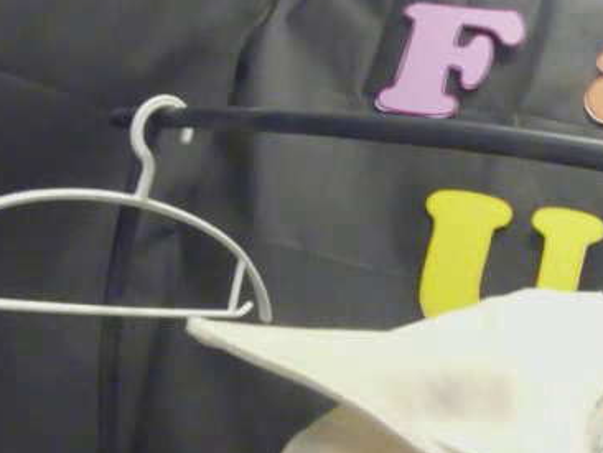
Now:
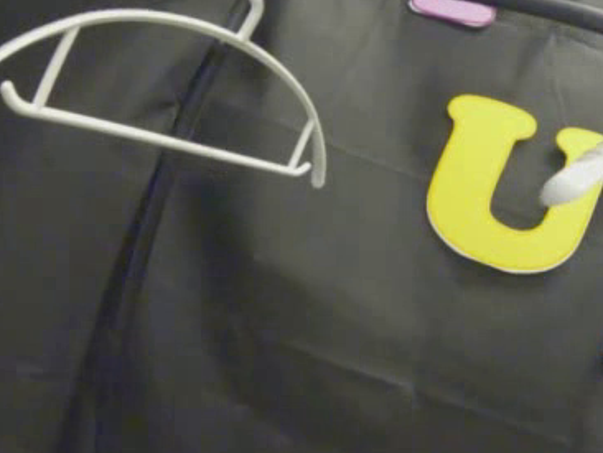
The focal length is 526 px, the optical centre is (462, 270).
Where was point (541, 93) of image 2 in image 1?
[513, 177]
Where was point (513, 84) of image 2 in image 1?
[486, 172]
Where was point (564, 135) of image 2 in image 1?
[539, 217]
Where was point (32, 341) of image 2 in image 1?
out of view
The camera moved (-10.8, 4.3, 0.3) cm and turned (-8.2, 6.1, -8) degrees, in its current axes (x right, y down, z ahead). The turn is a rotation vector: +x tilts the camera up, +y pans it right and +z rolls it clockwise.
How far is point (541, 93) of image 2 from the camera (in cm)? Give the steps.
Match in image 1: (513, 177)
Lens distortion: too large to triangulate
Depth by eye ≈ 86.9 cm
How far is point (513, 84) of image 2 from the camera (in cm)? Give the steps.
Match in image 1: (486, 172)
Lens distortion: too large to triangulate
Depth by eye ≈ 86.8 cm
